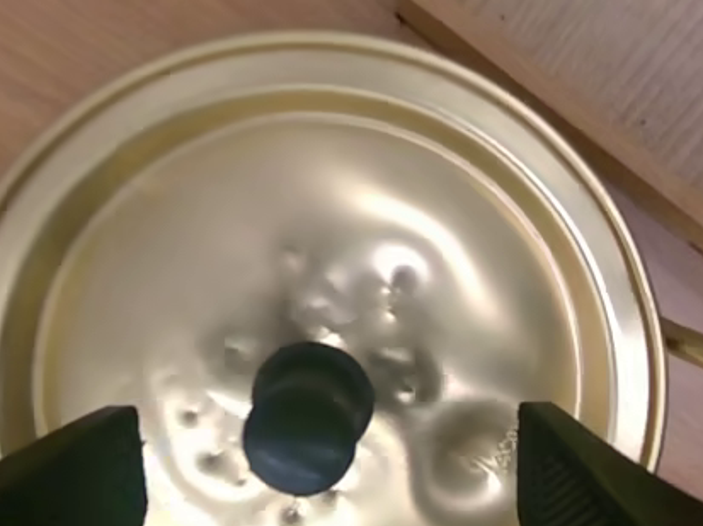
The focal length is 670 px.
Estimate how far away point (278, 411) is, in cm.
13.0
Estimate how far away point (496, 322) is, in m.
0.160
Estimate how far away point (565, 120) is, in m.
0.208
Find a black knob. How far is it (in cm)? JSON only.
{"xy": [307, 416], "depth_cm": 13.0}
